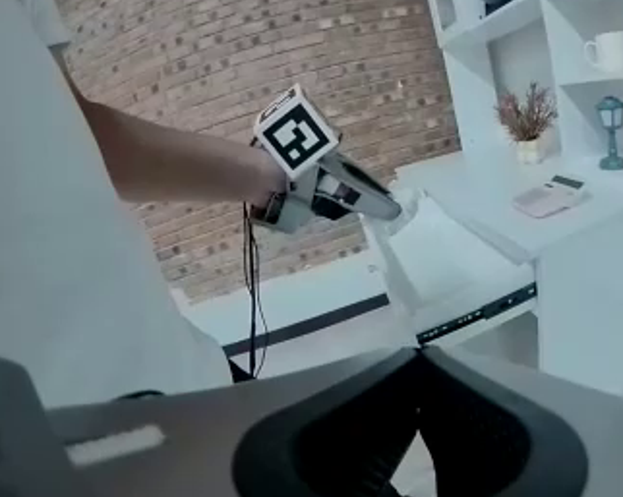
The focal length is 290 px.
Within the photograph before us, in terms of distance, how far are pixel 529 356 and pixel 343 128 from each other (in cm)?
132.8

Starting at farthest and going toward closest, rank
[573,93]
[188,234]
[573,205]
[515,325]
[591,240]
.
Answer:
[188,234] → [515,325] → [573,93] → [573,205] → [591,240]

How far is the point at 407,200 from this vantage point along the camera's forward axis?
13.98 inches

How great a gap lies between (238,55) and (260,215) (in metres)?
1.25

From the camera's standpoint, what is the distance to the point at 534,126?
649mm

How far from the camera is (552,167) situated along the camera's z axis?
0.62 m

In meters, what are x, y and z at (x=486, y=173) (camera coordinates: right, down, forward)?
(0.543, -0.238, 0.789)

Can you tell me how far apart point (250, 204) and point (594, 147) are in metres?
0.90

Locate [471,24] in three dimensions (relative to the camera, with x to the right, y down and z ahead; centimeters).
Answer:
(51.5, -82.1, 76.0)

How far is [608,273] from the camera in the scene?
0.38m

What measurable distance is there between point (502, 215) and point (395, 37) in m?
1.16

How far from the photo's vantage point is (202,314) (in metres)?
1.75

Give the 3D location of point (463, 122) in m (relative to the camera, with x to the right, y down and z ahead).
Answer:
(0.690, -0.603, 1.173)

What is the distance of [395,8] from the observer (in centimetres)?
111.2

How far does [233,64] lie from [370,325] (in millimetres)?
1465

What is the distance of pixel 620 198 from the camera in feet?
1.14

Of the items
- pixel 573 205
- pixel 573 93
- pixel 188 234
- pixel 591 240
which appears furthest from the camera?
pixel 188 234

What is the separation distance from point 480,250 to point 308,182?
550mm

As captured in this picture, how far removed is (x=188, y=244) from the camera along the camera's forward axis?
1.62 metres

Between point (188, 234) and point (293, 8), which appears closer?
point (293, 8)

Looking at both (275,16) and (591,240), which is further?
(275,16)

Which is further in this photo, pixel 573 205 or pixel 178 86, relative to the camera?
pixel 178 86

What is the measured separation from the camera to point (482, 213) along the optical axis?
561mm
